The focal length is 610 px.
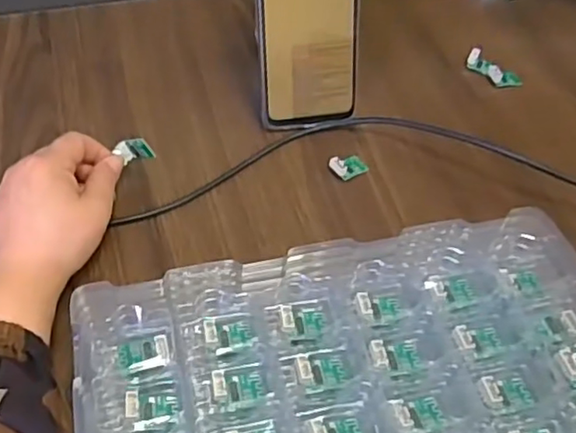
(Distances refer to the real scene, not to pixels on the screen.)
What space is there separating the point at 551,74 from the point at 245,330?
0.378m

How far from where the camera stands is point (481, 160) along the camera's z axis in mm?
481

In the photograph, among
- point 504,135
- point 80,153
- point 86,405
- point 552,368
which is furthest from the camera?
point 504,135

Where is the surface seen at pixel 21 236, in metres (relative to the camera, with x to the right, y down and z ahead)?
(-0.153, 0.011, 0.337)

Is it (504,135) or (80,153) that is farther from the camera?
(504,135)

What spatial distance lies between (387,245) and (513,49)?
30.3 cm

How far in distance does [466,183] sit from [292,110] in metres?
0.141

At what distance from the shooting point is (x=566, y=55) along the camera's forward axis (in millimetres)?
568

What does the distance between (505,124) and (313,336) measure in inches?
10.81

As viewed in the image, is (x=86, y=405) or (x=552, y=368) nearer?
(x=86, y=405)

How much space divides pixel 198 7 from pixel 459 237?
35.2cm

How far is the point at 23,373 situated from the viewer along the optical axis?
0.283 m

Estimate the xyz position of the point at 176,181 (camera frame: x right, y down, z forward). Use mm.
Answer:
(-82, -26, 440)

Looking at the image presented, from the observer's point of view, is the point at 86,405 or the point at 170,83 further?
the point at 170,83

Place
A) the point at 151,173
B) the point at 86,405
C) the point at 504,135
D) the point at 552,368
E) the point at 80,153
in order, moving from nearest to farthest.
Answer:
the point at 86,405 → the point at 552,368 → the point at 80,153 → the point at 151,173 → the point at 504,135

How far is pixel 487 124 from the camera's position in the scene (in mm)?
508

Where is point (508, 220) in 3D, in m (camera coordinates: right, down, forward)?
(0.129, 0.002, 0.373)

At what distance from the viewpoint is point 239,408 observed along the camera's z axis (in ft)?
1.001

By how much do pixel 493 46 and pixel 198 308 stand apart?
0.389 meters

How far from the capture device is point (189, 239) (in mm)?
411

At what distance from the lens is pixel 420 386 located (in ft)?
1.066

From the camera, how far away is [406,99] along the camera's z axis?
52.0 centimetres

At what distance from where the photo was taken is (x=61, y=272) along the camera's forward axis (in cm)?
34.3
